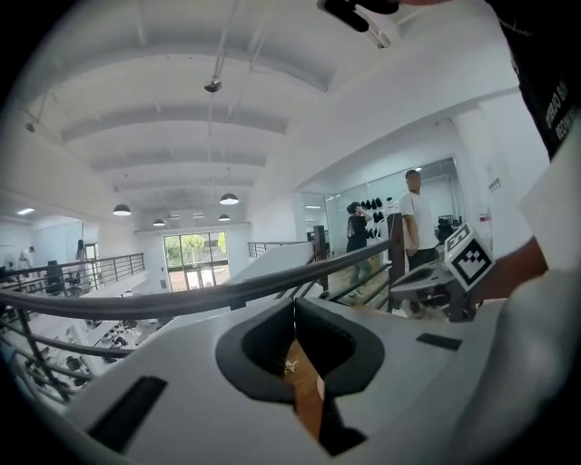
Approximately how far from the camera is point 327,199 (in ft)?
13.445

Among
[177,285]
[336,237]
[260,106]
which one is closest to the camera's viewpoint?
[260,106]

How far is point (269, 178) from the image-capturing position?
398.0 centimetres

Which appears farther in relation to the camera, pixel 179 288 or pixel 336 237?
pixel 179 288

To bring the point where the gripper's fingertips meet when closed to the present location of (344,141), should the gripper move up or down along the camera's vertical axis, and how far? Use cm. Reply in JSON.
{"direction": "up", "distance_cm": 131.4}

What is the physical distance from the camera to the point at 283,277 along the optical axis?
0.561 meters

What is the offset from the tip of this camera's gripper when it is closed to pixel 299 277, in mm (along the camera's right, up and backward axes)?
(25, -150, -479)

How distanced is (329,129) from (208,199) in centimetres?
563.6

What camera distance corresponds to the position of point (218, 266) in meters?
6.239

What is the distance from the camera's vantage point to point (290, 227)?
3.573 m

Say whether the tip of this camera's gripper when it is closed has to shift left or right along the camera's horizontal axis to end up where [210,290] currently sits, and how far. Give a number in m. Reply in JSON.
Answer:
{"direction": "left", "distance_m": 0.300}

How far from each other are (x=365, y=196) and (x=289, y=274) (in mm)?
3559

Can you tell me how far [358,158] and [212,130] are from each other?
3054 mm

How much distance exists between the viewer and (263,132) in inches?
112.05

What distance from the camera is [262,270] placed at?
183.3 cm

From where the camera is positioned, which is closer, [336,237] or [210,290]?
[210,290]

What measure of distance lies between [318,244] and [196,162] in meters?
3.812

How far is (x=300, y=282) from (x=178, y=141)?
13.277 ft

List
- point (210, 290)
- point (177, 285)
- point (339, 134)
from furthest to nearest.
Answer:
point (177, 285), point (339, 134), point (210, 290)

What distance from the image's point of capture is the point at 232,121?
2257 millimetres

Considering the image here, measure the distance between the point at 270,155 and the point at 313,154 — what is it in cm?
211.4

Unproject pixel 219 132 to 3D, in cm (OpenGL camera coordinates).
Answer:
(-166.1, 228.6, -252.4)

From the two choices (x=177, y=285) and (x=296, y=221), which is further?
(x=177, y=285)

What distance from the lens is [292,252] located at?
2.158 m

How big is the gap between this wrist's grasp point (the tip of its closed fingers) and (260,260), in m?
1.828

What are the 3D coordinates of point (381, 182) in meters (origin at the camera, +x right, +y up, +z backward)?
(2.205, 1.215, -2.904)

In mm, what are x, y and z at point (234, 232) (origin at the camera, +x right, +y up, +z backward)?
(-2706, -66, -6226)
